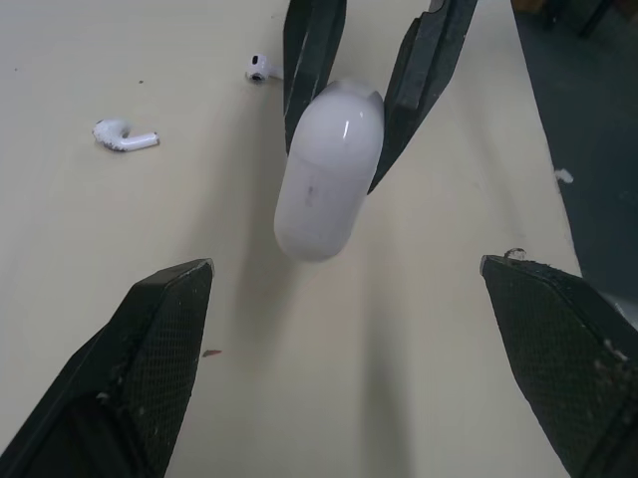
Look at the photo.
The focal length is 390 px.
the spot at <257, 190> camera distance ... 19.9 centimeters
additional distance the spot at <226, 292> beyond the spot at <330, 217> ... 7.8 centimeters
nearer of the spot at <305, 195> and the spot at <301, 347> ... the spot at <305, 195>
